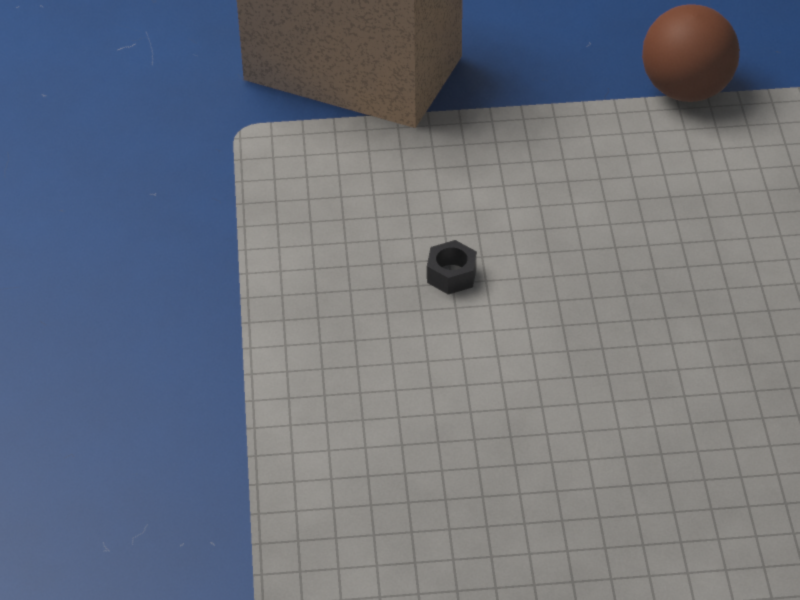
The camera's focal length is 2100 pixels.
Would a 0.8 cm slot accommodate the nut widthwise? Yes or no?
No
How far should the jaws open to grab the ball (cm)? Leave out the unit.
4.2
